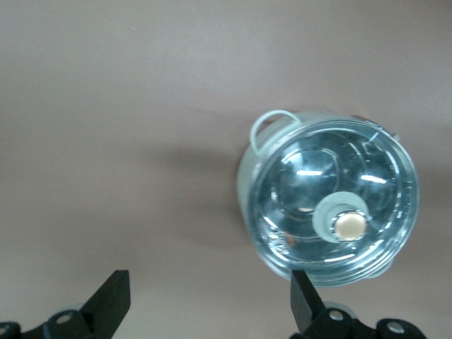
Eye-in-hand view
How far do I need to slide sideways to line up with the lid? Something like 138 millimetres to the right.
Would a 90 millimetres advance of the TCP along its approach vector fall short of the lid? yep
